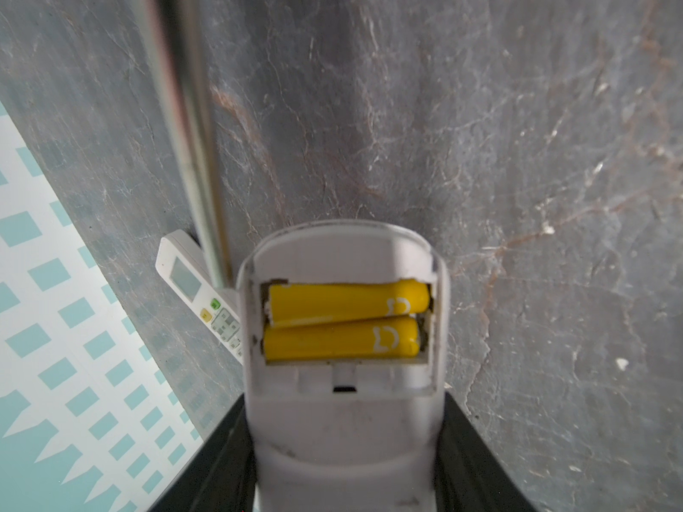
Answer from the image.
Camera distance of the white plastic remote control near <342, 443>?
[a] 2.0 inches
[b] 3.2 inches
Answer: b
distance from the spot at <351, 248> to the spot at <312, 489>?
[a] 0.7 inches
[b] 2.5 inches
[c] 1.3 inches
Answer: b
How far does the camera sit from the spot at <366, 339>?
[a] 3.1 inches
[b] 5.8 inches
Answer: a
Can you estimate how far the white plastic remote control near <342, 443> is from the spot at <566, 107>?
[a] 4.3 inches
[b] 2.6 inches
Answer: a
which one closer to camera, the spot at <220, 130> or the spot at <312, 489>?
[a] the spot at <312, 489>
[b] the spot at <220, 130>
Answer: a
